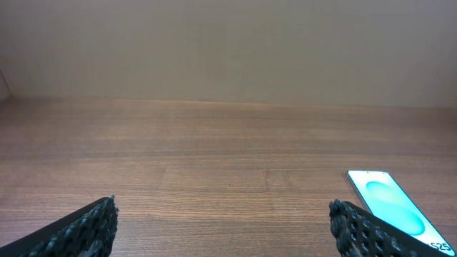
What's the distance to the phone from the camera position?
[a] 33 cm
[b] 48 cm
[c] 23 cm
a
Need the left-right offset of the phone wrt the fingertips.
[a] right 23 cm
[b] left 23 cm
a
